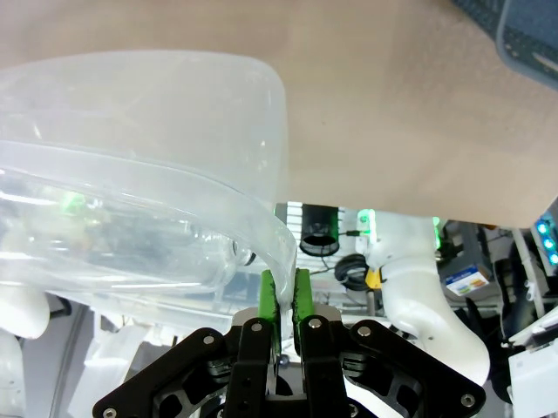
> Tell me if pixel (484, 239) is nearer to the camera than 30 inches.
No.
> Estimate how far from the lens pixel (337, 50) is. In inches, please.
10.6 inches.
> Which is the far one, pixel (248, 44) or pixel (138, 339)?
Pixel (138, 339).
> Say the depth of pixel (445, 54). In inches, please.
9.9 inches.
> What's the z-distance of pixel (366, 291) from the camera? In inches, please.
35.0 inches.
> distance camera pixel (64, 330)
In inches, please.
106.3 inches.
